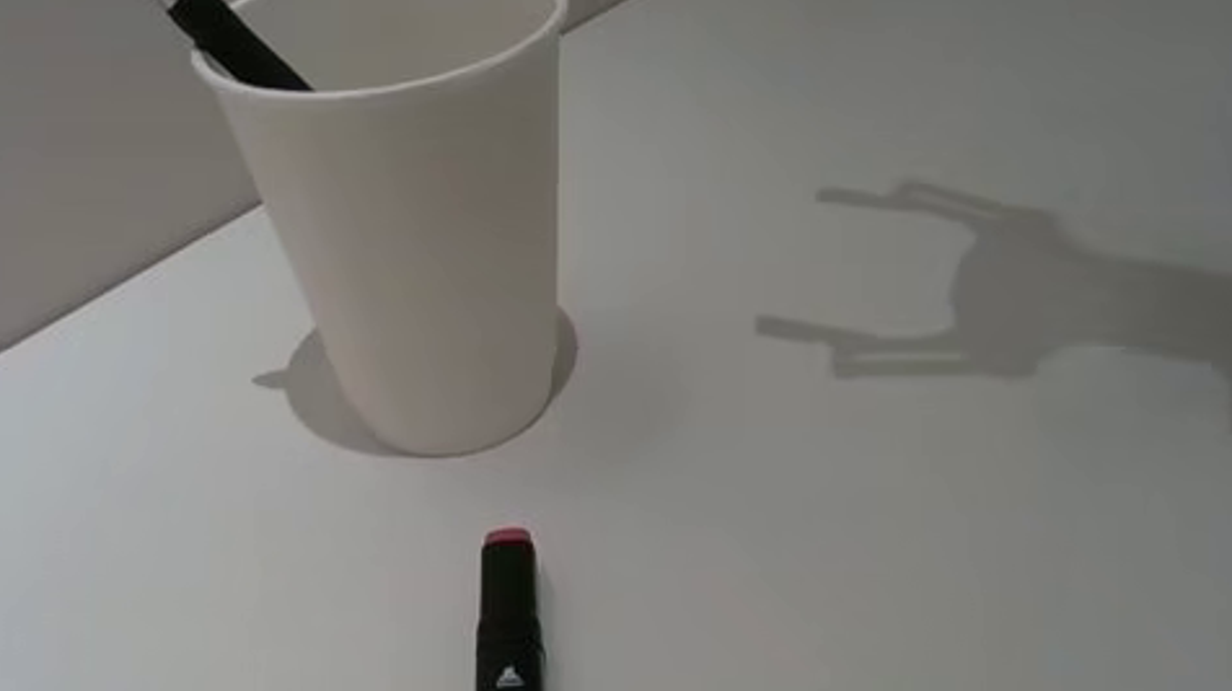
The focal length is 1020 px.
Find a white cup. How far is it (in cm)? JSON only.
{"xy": [405, 177], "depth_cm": 21.9}
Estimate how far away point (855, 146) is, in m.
0.41
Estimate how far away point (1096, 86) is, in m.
0.43
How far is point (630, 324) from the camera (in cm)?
33.6
